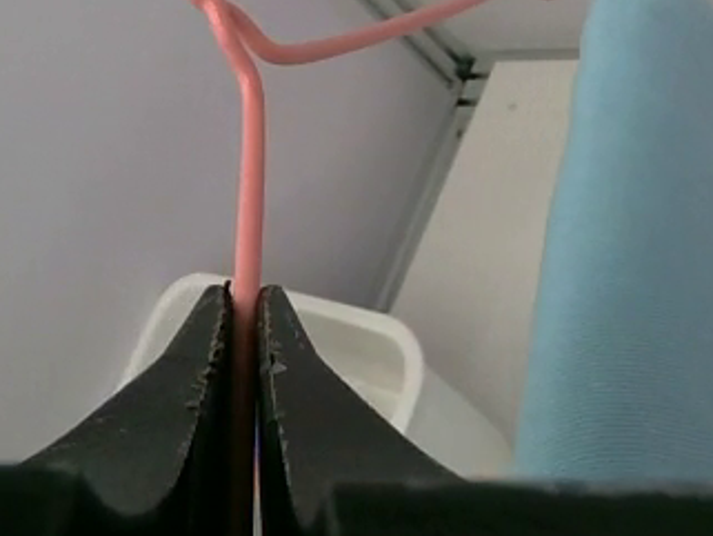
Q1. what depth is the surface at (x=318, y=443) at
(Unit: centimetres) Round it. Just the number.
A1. 9

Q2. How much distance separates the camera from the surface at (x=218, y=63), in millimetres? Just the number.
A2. 693

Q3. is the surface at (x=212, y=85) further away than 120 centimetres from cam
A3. nope

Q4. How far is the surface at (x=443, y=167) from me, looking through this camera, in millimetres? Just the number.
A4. 834

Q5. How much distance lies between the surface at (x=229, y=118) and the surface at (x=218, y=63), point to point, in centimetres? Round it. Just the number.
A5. 5

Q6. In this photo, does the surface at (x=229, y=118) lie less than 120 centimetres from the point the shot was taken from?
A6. yep

